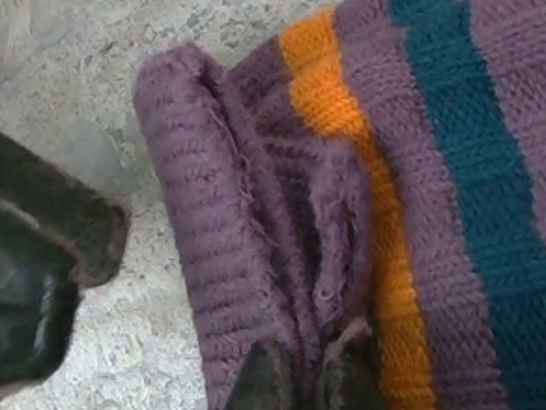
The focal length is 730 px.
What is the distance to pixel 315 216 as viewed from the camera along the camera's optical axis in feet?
0.318

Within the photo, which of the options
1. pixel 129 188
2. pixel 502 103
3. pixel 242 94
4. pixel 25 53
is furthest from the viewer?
pixel 25 53

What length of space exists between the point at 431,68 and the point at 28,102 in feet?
0.361

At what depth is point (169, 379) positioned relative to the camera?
13.2 cm

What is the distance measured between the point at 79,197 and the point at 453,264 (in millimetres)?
76

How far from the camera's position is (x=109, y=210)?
14.0cm

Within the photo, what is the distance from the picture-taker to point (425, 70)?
9.3cm

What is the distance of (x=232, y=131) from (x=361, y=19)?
26 mm

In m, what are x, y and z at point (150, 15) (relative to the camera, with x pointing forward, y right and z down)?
(0.145, -0.025, -0.038)

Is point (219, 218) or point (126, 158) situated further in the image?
point (126, 158)

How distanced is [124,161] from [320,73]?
2.15 inches

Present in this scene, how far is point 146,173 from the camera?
0.142 metres

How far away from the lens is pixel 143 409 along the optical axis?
13.5 centimetres

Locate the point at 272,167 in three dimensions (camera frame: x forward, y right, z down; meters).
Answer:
(0.102, 0.000, -0.005)

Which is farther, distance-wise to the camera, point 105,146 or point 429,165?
point 105,146

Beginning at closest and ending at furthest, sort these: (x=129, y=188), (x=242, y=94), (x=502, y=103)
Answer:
(x=502, y=103) < (x=242, y=94) < (x=129, y=188)

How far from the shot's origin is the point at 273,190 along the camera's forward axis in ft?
0.323

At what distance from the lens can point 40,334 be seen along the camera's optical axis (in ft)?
0.297

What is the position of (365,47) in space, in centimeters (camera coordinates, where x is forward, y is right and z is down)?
(10.3, 1.3, -2.3)

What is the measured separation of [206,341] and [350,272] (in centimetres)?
2.4

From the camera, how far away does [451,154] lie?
0.294 feet

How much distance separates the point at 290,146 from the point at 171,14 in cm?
5.3

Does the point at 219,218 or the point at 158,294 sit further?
the point at 158,294
